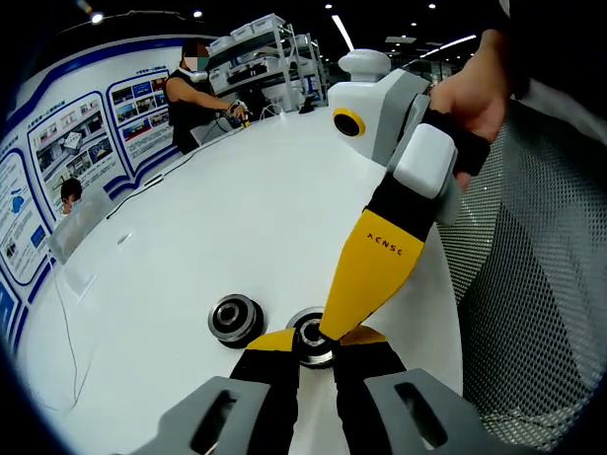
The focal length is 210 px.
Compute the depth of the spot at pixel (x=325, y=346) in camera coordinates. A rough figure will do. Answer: 11 cm
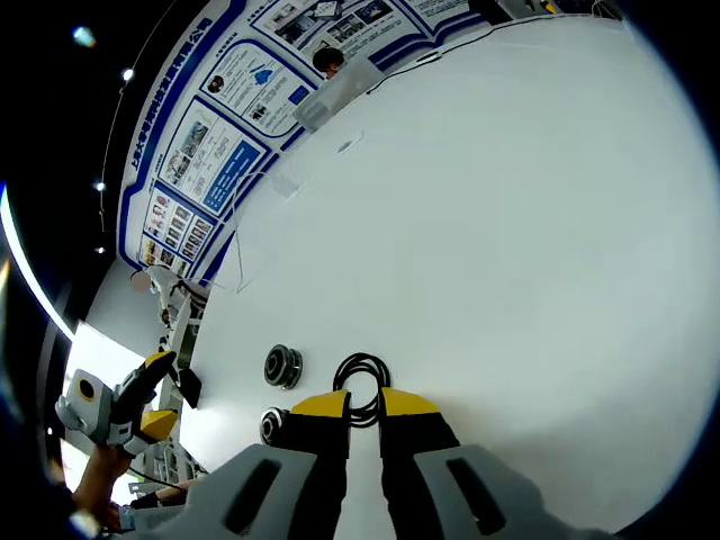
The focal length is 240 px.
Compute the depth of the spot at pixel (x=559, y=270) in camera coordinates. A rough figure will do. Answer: 10 cm
